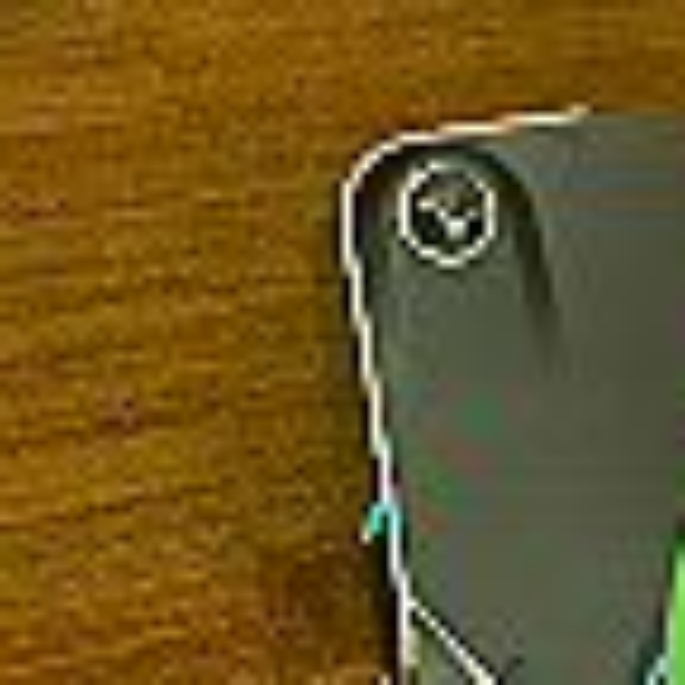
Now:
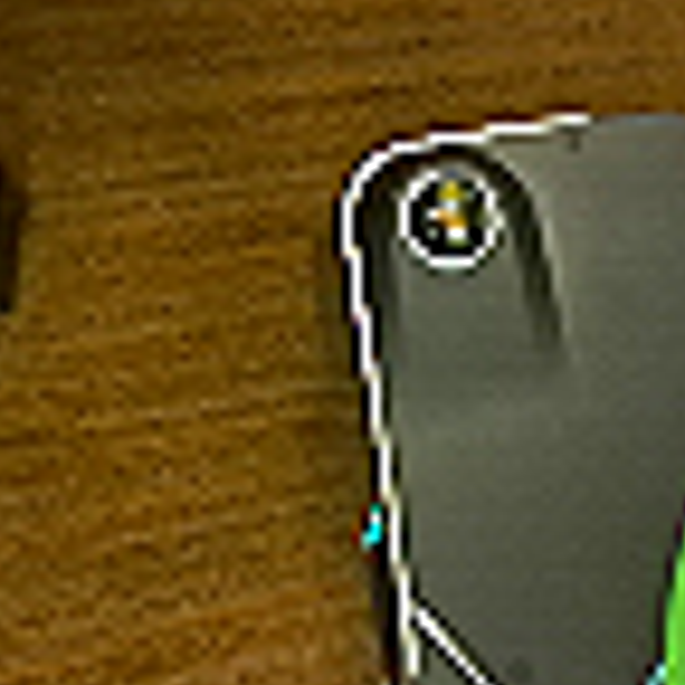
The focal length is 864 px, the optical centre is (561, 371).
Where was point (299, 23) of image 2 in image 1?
out of view
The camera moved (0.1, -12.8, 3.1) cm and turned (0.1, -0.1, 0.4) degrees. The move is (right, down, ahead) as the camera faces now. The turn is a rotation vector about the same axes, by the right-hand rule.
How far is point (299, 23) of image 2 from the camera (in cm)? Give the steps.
In image 1: out of view, so can't triangulate
Depth by eye: about 76.8 cm
